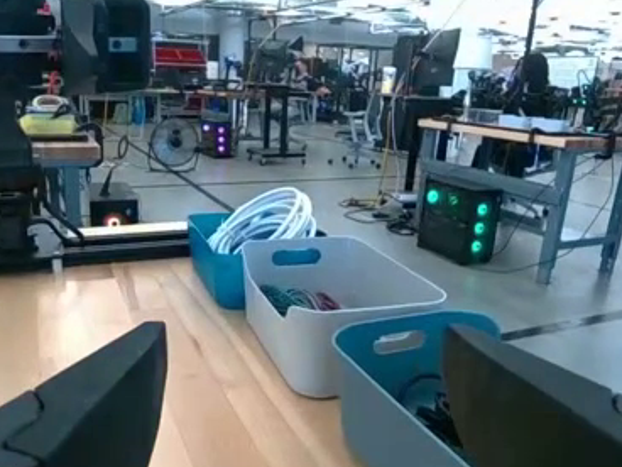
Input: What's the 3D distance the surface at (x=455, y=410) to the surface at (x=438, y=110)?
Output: My estimate is 4459 mm.
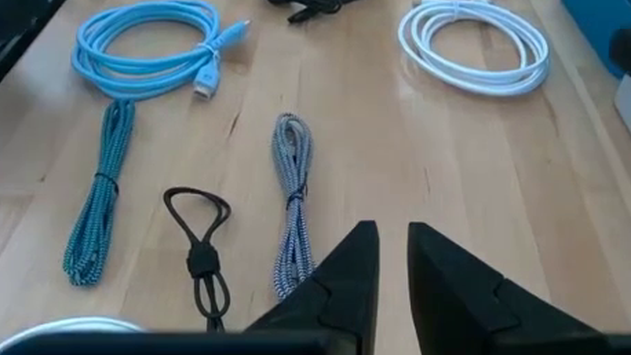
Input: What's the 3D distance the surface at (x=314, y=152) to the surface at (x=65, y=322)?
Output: My estimate is 207 mm.
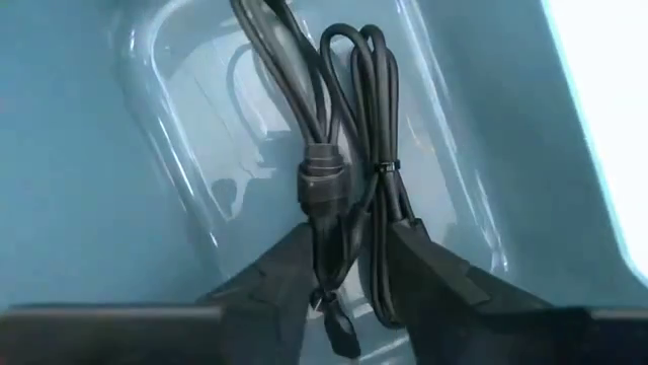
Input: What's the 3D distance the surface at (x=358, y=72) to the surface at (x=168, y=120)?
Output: My estimate is 77 mm.
